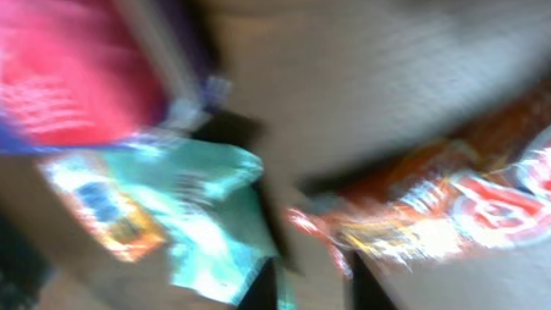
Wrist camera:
How far is the spot at pixel (x=407, y=248) from me, looking through this camera in centimetres?
about 14.6 centimetres

Are the camera and the spot at pixel (x=218, y=200) separated by more than 30 centimetres? True or false?
false

which is deeper the spot at pixel (x=26, y=93) or the spot at pixel (x=379, y=171)
the spot at pixel (x=379, y=171)

